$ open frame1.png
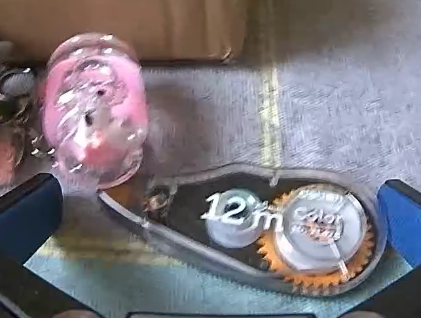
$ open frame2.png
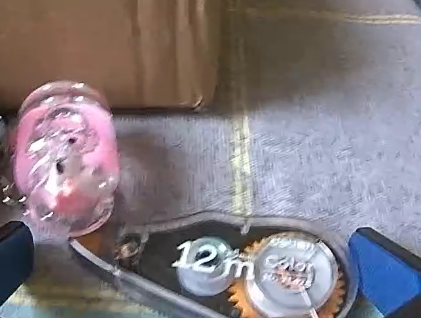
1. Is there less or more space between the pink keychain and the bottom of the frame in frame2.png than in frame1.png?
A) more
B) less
B
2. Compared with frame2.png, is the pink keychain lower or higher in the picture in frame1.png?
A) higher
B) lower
A
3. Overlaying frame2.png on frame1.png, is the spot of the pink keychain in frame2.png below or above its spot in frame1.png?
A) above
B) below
B
